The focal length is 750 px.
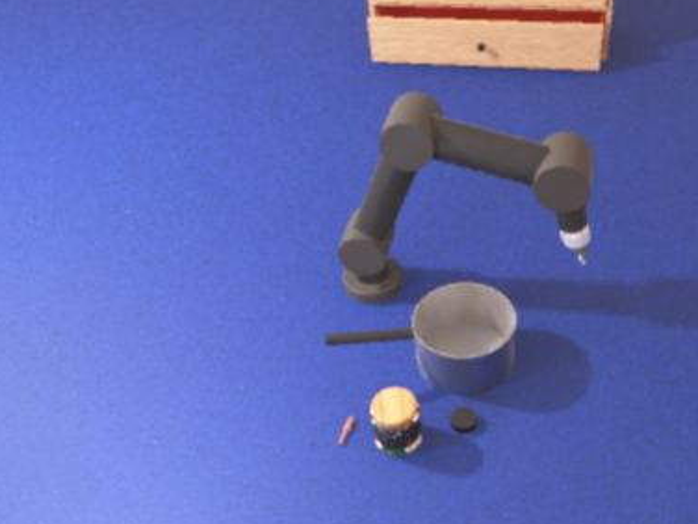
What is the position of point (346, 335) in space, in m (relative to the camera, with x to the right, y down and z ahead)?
(-0.004, 0.136, 1.396)

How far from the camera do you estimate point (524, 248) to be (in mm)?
1720

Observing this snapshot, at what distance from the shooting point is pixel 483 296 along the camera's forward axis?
4.900 ft

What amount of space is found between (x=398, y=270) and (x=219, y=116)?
964 millimetres

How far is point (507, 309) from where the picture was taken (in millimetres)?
1448

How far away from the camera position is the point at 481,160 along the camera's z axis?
133.6 centimetres

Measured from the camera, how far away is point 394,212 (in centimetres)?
150.8

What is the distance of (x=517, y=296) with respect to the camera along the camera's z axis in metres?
1.604

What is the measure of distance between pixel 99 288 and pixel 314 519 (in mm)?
834

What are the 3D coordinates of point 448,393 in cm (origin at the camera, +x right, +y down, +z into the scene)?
(19.2, 25.3, 142.9)

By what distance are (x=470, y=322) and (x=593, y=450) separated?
1.263 ft

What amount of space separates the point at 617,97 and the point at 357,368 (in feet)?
4.044

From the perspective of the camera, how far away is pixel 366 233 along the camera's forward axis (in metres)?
1.550

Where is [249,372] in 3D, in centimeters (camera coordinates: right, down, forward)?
(-19.9, 22.5, 154.8)

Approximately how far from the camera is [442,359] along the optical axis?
1.365 meters

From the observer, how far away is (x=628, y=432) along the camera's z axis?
1.304 meters
